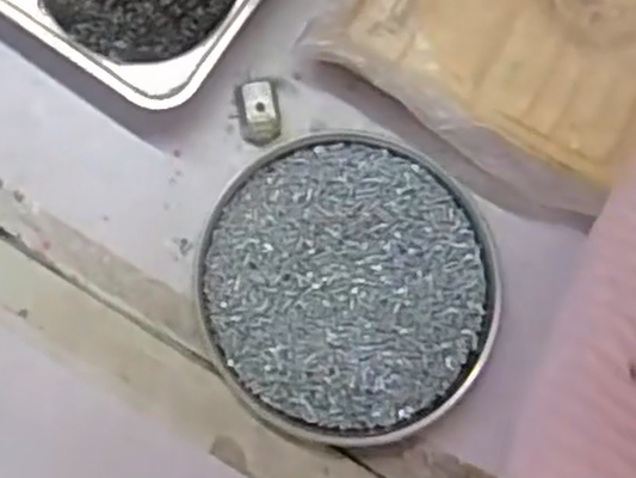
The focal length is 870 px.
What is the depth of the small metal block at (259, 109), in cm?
42.4
